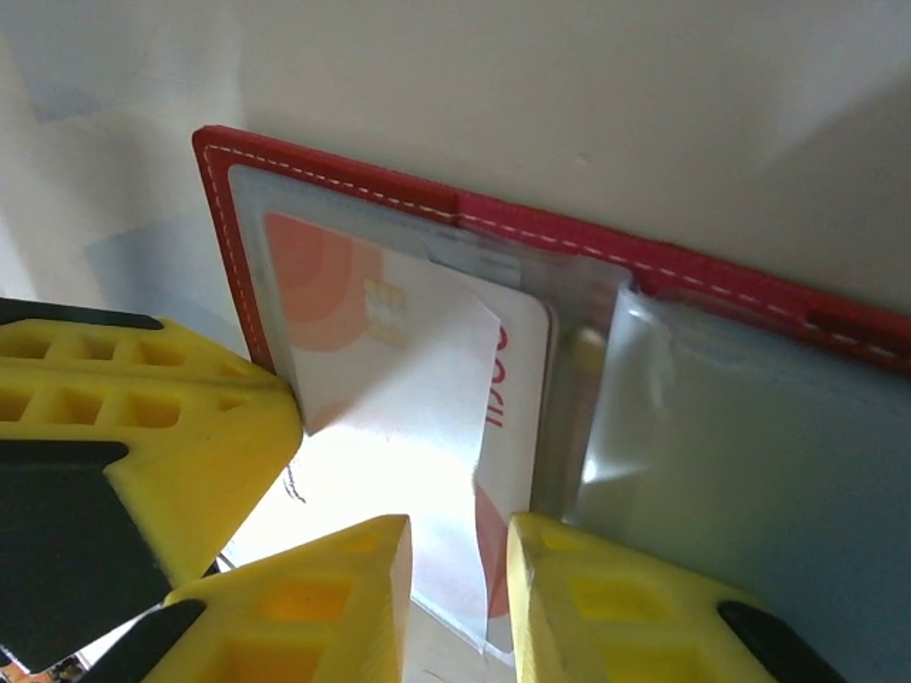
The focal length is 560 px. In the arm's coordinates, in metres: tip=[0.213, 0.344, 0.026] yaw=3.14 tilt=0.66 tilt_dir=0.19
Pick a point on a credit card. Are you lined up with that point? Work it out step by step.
Credit card: at (413, 384)
Spot straight below the gripper: (483, 516)
Error right in the picture ≈ -0.015 m
Error up in the picture ≈ 0.022 m
Picture right, in the arm's axes = (cos(yaw), sin(yaw)) = (cos(3.14), sin(3.14)) = (-1.000, 0.002)
Picture up, in the arm's axes = (-sin(yaw), cos(yaw)) = (-0.002, -1.000)
Move = error right × picture right + error up × picture up = -0.015 × (-1.000, 0.002) + 0.022 × (-0.002, -1.000) = (0.015, -0.022) m
Target = tip + move = (0.213, 0.344) + (0.015, -0.022) = (0.228, 0.322) m
Length of the move = √(0.015² + (-0.022)²) = 0.027 m
Lined up (within 0.02 m)? 0.027 ≥ 0.02, so no
